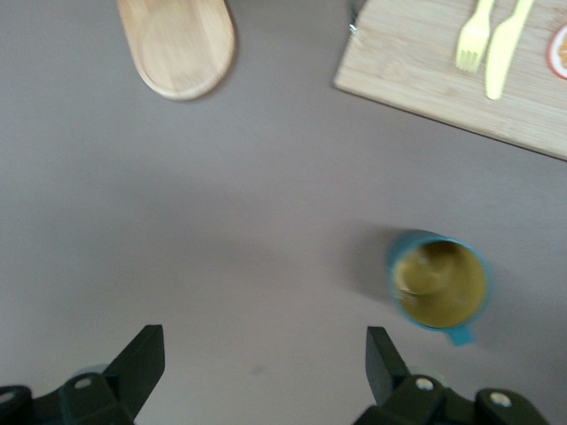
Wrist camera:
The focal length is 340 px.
depth of the cup @ (440, 289)

Approx. 36.8 centimeters

Can you tell how far point (184, 61) is from the camera?

Approx. 42.7 centimeters

How much farther away does point (91, 61) sit than point (416, 70)?

Approx. 10.3 centimeters

